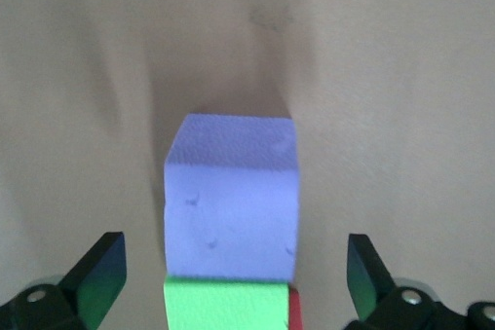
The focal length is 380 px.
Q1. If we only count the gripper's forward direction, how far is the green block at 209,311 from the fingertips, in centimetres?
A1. approx. 1.2 cm

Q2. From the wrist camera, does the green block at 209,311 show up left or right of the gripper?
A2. left

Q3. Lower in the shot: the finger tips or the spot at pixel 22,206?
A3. the finger tips

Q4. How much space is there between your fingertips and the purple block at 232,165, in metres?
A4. approx. 0.042 m

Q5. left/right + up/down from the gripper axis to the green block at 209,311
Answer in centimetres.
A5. 1.4 cm left and 3.2 cm down

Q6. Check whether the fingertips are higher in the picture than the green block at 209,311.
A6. yes

